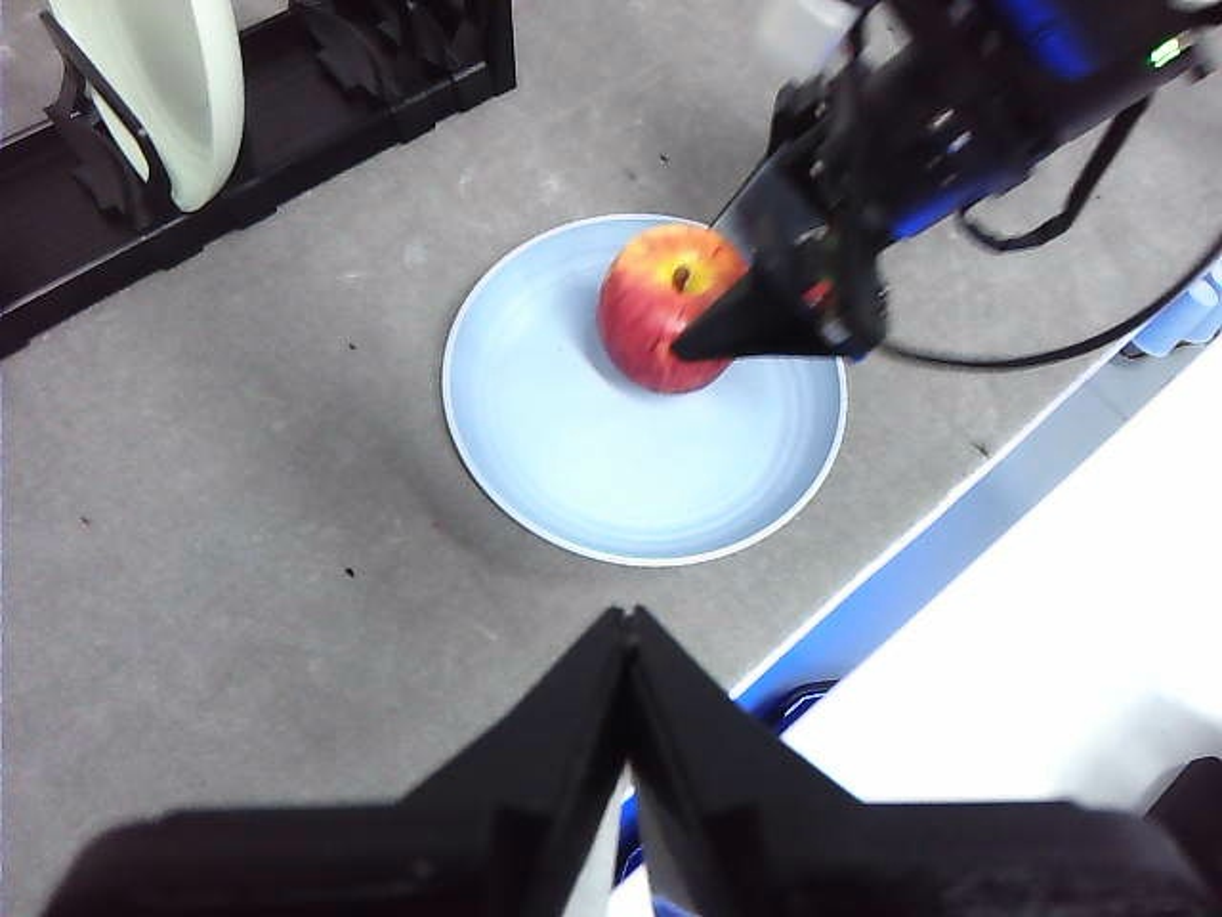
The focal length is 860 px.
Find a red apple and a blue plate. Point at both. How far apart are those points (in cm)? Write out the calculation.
Red apple: at (659, 316), depth ≈ 40.1 cm
Blue plate: at (575, 461), depth ≈ 42.4 cm
Difference in the image plane ≈ 7.8 cm
Depth difference = 42.4 - 40.1 = 2.3 cm
Total distance = sqrt(difference in the image plane^2 + depth difference^2) = sqrt(7.8^2 + 2.3^2) = 8.1 cm
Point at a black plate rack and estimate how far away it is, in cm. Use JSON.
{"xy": [289, 98], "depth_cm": 50.9}
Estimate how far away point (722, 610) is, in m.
0.404
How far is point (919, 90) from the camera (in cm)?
29.0
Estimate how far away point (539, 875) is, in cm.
7.0
